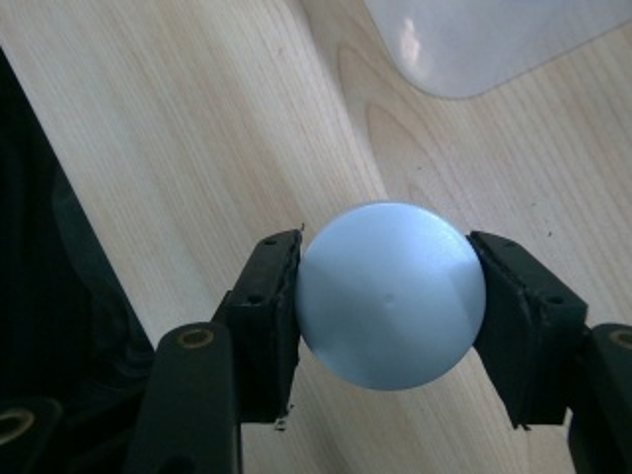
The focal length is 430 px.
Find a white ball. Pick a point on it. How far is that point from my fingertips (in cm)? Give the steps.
Where the fingertips would meet: pixel (380, 261), depth ≈ 11.2 cm
White ball: pixel (390, 291), depth ≈ 8.5 cm
Forward = object depth − fingertip depth = 8.5 − 11.2 = -2.7 cm
Right of the fingertips ≈ 0.0 cm
Down from the fingertips ≈ 0.4 cm
Straight-line distance = √(forward² + right² + down²) = √((-2.7)² + 0.0² + 0.4²) = 2.7 cm
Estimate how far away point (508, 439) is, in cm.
18.2
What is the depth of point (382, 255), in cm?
8.6
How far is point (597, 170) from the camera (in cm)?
17.9
